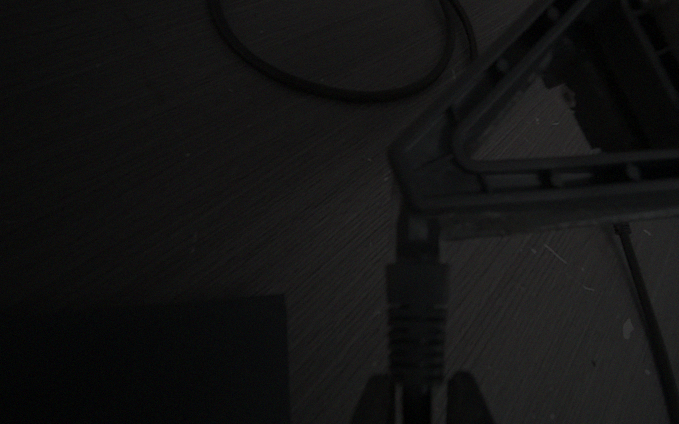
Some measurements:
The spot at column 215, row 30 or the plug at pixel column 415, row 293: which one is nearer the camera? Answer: the plug at pixel column 415, row 293
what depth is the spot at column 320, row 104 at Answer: 26.2 centimetres
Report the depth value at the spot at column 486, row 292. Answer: 23.3 centimetres
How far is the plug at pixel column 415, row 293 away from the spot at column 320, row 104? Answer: 18.8 centimetres
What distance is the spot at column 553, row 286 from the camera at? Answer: 24.6 centimetres
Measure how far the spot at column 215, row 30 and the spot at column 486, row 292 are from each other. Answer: 21.0 centimetres
